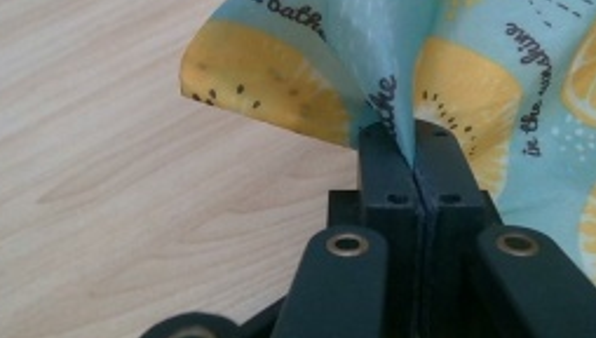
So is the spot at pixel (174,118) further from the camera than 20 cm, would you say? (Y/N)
Y
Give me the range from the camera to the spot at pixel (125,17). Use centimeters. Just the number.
29.7
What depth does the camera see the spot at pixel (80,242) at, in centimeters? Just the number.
22.9
